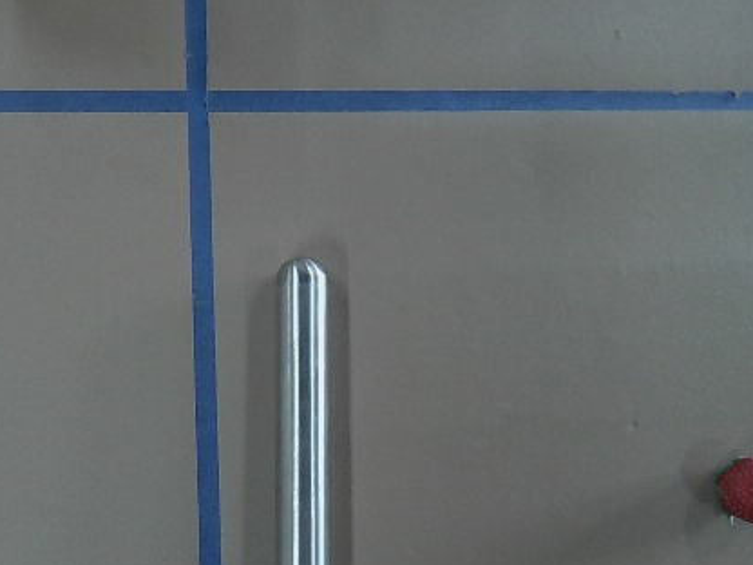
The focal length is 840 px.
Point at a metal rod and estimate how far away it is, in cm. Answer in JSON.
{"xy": [301, 493], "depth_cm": 37.3}
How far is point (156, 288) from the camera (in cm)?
38.2
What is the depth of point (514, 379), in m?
0.401
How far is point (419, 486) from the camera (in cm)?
39.5
